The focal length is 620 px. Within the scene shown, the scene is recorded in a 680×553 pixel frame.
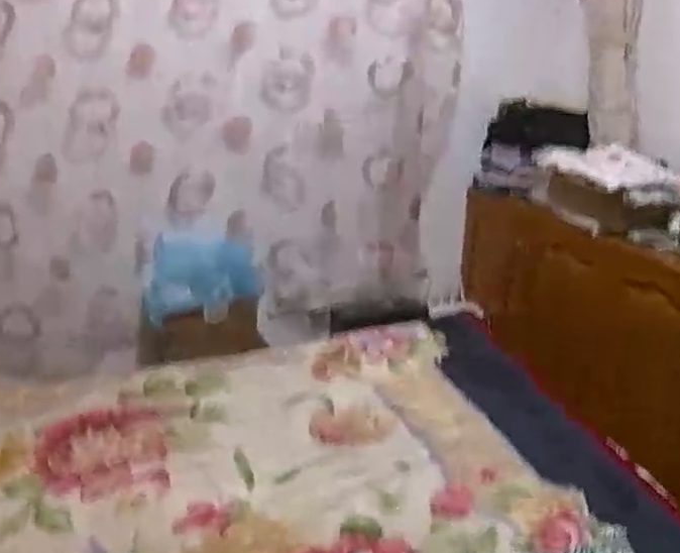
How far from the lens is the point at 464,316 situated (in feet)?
5.22

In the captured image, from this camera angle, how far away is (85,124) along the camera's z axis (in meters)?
1.79

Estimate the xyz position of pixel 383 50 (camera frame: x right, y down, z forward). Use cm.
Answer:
(12.1, -78.0, 202.8)

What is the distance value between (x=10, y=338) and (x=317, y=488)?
1404mm

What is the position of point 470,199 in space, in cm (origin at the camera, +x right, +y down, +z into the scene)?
(47.7, -30.1, 230.2)

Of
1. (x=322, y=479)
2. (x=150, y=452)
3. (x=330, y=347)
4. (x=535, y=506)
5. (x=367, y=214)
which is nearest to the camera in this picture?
(x=535, y=506)

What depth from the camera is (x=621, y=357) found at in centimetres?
160.5

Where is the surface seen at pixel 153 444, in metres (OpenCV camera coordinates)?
(-0.343, 0.285, 1.064)

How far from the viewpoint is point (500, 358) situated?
4.481 ft

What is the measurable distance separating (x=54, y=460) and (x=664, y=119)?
6.648 feet

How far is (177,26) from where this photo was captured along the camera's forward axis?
180.9cm

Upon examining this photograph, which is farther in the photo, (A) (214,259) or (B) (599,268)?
(A) (214,259)

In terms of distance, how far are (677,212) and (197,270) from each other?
148.1 centimetres

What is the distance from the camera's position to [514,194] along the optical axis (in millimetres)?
2123

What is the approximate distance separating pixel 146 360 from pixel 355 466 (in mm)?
1151

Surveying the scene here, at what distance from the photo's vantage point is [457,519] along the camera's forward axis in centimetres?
84.5

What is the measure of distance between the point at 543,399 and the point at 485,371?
6.09 inches

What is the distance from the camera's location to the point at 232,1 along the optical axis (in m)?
1.84

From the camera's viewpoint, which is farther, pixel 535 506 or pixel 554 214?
pixel 554 214

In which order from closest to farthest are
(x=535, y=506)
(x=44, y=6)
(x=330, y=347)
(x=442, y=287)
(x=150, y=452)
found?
(x=535, y=506) < (x=150, y=452) < (x=330, y=347) < (x=44, y=6) < (x=442, y=287)

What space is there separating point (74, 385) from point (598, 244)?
1418mm

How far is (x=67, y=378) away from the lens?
1.95m
